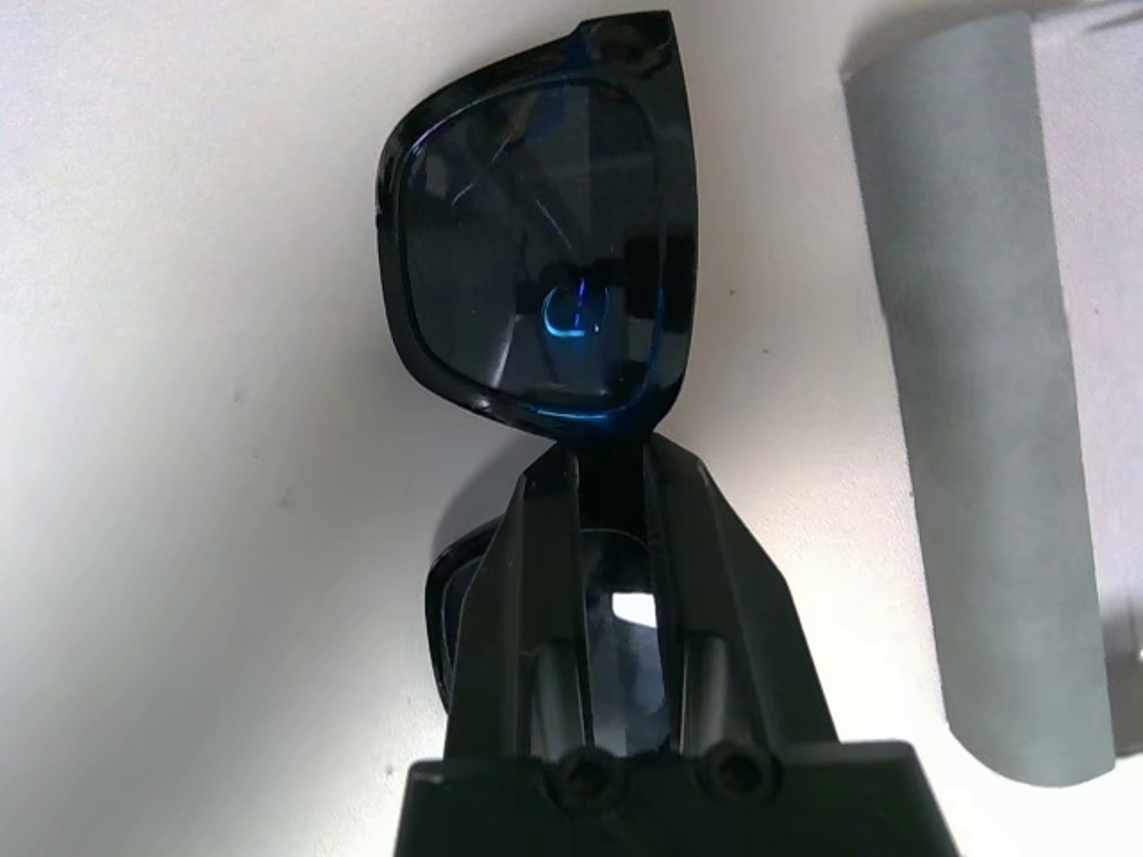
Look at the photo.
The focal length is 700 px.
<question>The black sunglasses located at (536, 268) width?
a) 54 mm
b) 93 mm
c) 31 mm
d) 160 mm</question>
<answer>a</answer>
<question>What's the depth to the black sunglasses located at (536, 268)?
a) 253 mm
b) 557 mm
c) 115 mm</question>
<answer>c</answer>
